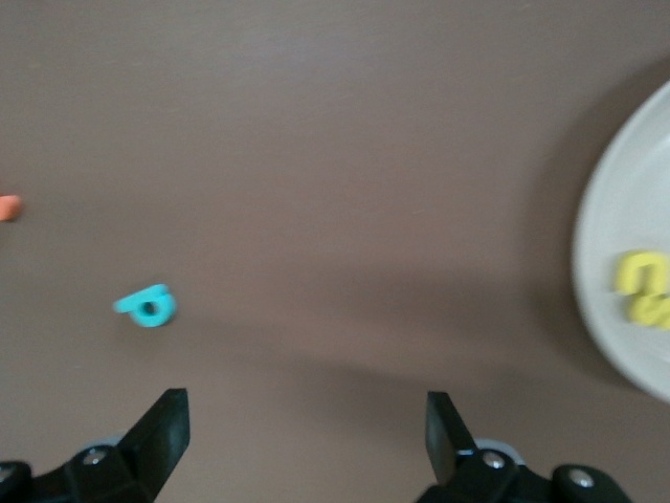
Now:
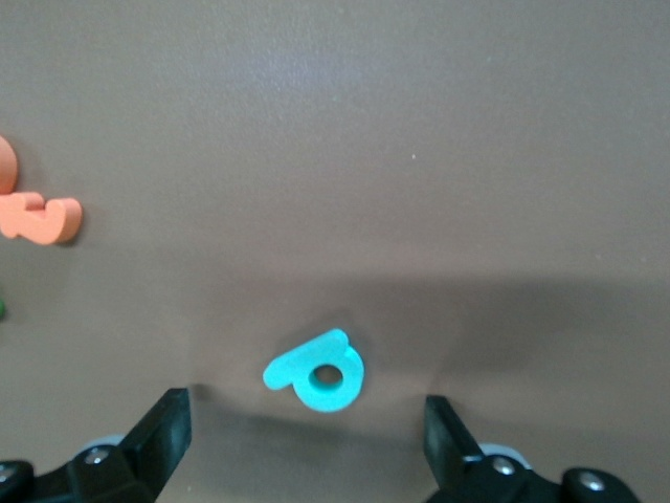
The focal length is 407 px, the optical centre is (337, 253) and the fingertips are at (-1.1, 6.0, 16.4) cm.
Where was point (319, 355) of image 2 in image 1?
[146, 297]
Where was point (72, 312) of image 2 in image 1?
[11, 260]
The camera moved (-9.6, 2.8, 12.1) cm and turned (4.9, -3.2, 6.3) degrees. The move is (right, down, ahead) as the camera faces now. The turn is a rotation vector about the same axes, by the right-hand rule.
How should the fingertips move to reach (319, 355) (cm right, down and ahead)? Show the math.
Same point in image 1: (146, 297)
Lens distortion: small
Corrected for the turn = (146, 297) rotated by (-4.9, 3.2, -6.3) degrees = (178, 350)
Shift in x = 178 - 319 = -141 px
Pixels from centre = 178 - 337 = -159 px
Depth = (focal length · move right - pixels from centre · move ahead) / shift = (407 · (-9.6) - (-159) · 12.1) / (-141) = (-3907.2 - (-1923.9)) / (-141) = -1983.3 / (-141) = 14.1 cm
Right of the camera = (x - centre x) · depth / focal length = (319 - 337) · 14.1 / 407 = -0.6 cm
Down from the camera = (y - centre y) · depth / focal length = (355 - 253) · 14.1 / 407 = 3.5 cm
Offset = (right, down, depth) - fingertips = (-0.6, 3.5, 14.1) - (-1.1, 6.0, 16.4) = (0.5, -2.5, -2.3) cm
Between the fingers? no
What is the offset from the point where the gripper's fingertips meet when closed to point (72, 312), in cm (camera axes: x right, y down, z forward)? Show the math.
Same point in image 1: (11, 260)
Lens distortion: small, but the parallax is too slight for a reliable depth
Depth by eye ≈ 15.4 cm
Right of the camera ≈ -10.2 cm
Down from the camera ≈ 2.3 cm
Offset = (right, down, depth) - fingertips = (-10.2, 2.3, 15.4) - (-1.1, 6.0, 16.4) = (-9.1, -3.7, -1.0) cm
Between the fingers? no
